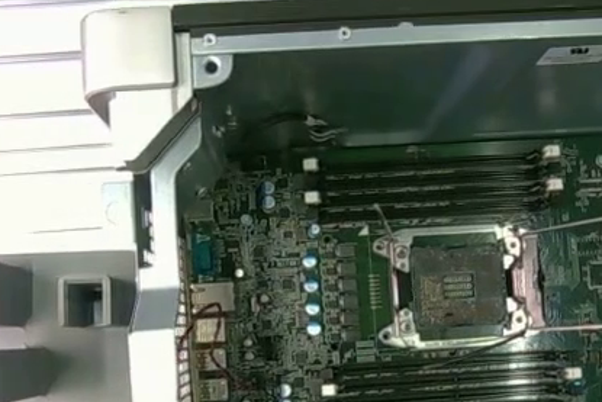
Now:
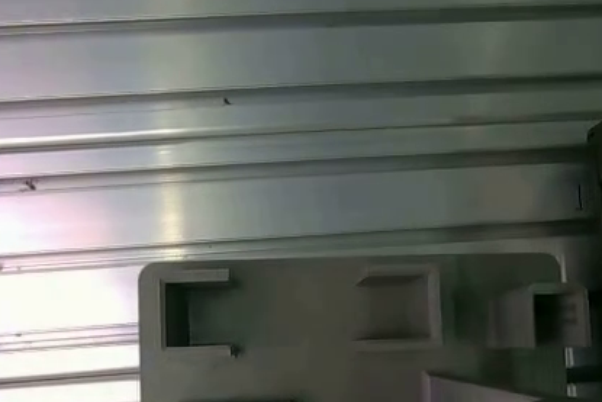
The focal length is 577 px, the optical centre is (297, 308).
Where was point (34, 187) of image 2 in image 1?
out of view
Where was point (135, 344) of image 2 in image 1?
out of view
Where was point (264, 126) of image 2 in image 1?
out of view
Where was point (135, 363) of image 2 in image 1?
out of view
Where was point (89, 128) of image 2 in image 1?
out of view
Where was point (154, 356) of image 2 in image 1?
out of view
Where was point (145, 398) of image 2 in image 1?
out of view
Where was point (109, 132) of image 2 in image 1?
out of view
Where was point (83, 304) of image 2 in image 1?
out of view
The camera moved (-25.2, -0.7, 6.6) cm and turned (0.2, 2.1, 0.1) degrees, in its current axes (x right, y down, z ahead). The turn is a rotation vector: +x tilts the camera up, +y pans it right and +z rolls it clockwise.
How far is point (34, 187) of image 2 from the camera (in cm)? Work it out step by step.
In image 1: out of view, so can't triangulate
Depth by eye ≈ 29.3 cm
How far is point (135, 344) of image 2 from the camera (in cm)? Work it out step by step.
In image 1: out of view, so can't triangulate
Depth by eye ≈ 29.1 cm
